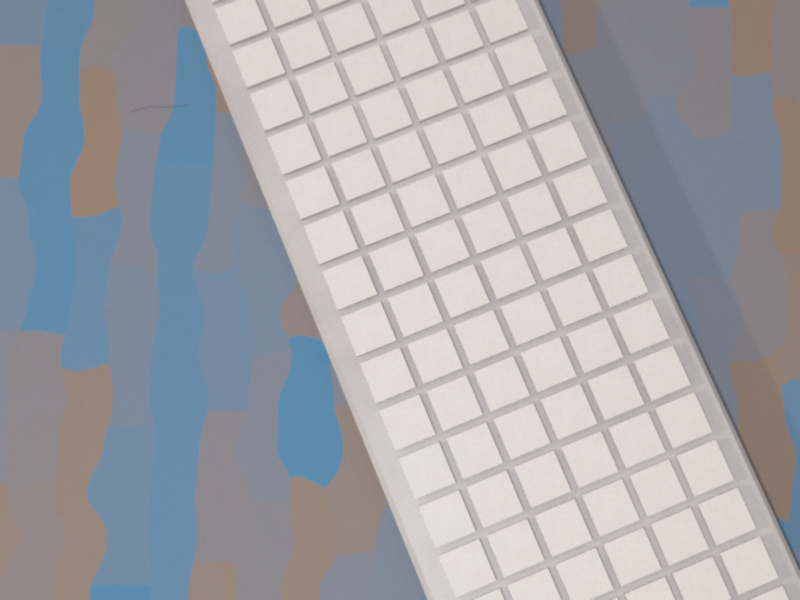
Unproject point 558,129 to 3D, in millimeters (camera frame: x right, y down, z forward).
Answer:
(61, -66, 491)

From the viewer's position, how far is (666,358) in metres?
0.474

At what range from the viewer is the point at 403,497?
1.533 ft

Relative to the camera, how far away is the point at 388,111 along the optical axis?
492 mm

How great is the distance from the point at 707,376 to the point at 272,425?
16.6 centimetres

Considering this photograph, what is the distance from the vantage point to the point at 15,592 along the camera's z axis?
474mm

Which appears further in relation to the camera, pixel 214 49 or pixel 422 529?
pixel 214 49

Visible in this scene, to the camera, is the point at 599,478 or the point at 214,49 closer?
the point at 599,478

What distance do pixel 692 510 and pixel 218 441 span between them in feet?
0.588

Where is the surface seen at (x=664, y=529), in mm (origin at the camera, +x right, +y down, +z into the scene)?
(96, 84, 463)

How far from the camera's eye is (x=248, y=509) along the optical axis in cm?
48.0

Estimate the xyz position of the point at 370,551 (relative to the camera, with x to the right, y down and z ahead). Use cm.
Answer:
(-1.1, 9.5, 47.7)

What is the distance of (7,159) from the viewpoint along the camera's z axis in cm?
50.5

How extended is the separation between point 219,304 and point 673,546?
194 millimetres

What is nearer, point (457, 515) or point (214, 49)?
point (457, 515)

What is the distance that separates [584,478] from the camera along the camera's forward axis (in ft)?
1.529

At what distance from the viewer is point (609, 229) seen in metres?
0.483

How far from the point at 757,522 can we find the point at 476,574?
0.105m

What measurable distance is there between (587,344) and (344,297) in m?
0.093

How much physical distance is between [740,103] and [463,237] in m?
0.128

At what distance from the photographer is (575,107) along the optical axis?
0.495m
